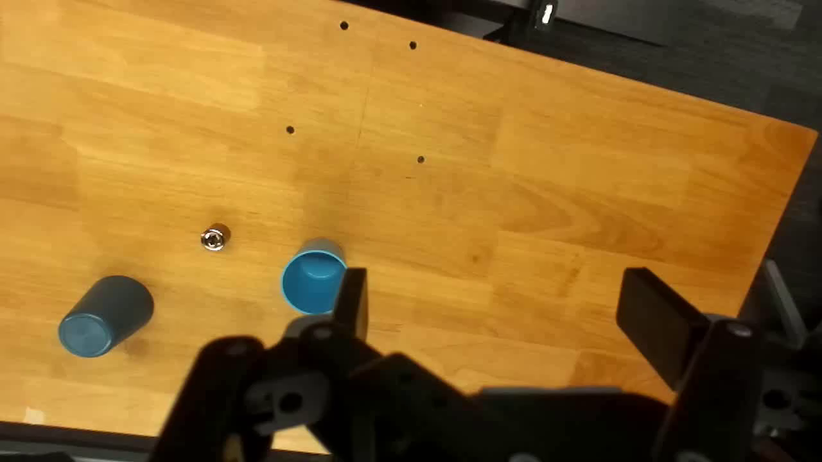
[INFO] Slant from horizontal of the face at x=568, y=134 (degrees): 0
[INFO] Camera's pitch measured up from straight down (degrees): 16
